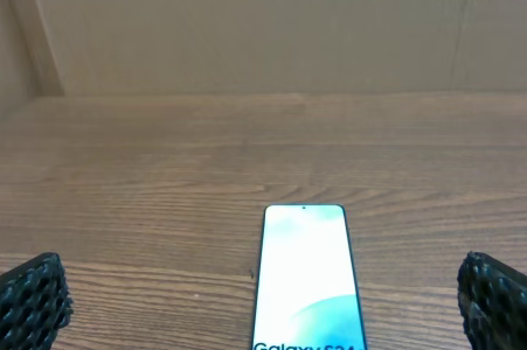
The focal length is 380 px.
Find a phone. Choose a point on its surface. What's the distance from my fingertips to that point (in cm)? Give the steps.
Where the fingertips would meet: at (248, 275), depth ≈ 9.5 cm
Phone: at (310, 315), depth ≈ 26.1 cm
Forward = object depth - fingertip depth = 26.1 - 9.5 = 16.6 cm
Right of the fingertips ≈ 4.1 cm
Down from the fingertips ≈ 8.7 cm
Total distance = √(forward² + right² + down²) = √(16.6² + 4.1² + 8.7²) = 19.2 cm
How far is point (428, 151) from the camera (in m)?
0.441
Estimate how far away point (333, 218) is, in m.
0.341
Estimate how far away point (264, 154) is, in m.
0.464
